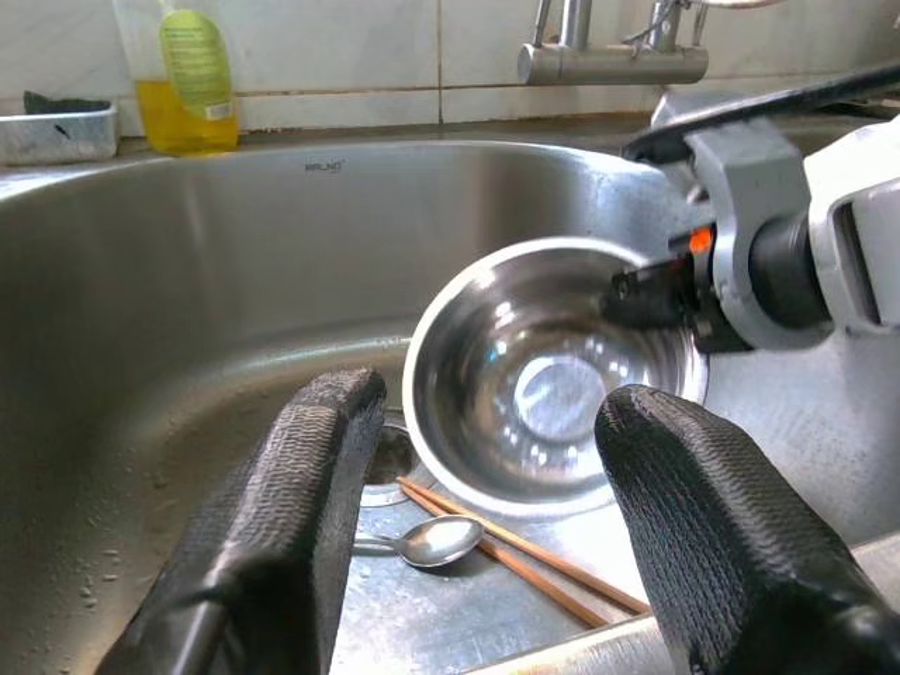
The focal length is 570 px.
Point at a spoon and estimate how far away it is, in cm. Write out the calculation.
Position in the image: (436, 539)
Edge pixels: (368, 556), (484, 533)
Size in the image = sqrt((484 - 368)^2 + (556 - 533)^2) = 118 px
Real size: about 7.5 cm
Depth = focal length * real size / size in the image = 570 * 7.5 / 118 = 36.2 cm
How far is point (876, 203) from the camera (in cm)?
16.6
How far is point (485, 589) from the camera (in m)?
0.338
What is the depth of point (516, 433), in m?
0.289
